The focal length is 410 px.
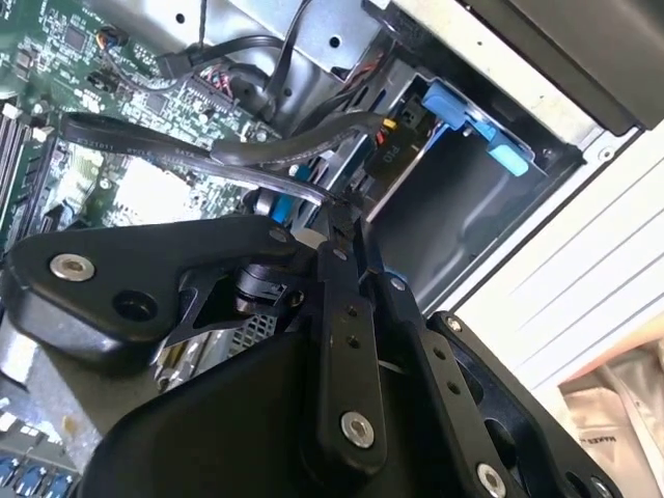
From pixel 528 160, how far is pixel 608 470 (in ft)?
1.936

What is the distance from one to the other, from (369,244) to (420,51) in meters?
0.077

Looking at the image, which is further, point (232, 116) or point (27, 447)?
point (27, 447)

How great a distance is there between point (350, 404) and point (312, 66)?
0.260 metres

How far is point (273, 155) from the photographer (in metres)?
0.126

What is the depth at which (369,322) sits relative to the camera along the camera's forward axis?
0.092 metres

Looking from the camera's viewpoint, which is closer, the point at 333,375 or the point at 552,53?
the point at 333,375

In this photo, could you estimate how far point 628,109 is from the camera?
132mm

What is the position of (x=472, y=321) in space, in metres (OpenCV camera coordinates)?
(0.138, 0.071, 0.399)

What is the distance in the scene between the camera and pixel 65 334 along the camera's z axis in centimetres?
6.3

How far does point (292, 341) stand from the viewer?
8.5 cm

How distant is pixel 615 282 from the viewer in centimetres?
37.3

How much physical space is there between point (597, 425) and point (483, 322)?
0.336 metres

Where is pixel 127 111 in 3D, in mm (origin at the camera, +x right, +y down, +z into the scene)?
(-141, -95, 282)

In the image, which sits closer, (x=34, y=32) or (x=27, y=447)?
(x=34, y=32)

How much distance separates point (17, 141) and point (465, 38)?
29.0 cm

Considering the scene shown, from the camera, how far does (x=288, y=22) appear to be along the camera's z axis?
0.184 m

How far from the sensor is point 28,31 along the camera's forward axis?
259 millimetres

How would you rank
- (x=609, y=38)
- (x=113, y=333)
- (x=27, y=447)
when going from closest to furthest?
1. (x=113, y=333)
2. (x=609, y=38)
3. (x=27, y=447)

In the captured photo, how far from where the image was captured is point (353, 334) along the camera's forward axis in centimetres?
8.5

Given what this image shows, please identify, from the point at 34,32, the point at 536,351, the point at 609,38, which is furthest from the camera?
the point at 536,351

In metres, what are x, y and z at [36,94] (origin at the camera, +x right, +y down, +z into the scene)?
(-0.201, -0.105, 0.278)

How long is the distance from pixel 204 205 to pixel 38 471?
0.237 m
